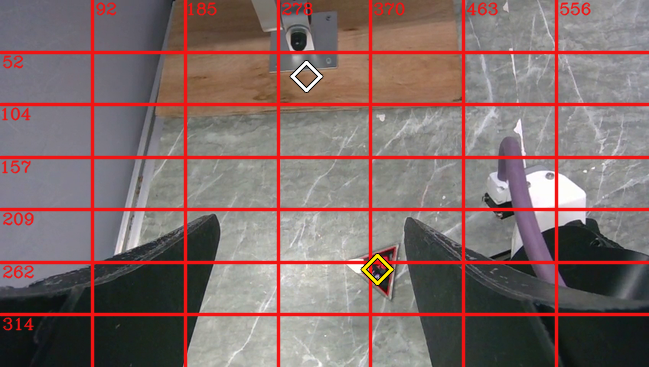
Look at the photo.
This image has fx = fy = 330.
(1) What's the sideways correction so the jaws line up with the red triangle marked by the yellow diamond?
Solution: 6.9 cm right
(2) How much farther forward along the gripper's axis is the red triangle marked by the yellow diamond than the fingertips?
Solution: ~9.1 cm
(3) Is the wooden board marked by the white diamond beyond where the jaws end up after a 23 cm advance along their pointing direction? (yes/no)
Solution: yes
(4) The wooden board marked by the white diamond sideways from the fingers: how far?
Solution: 2.2 cm left
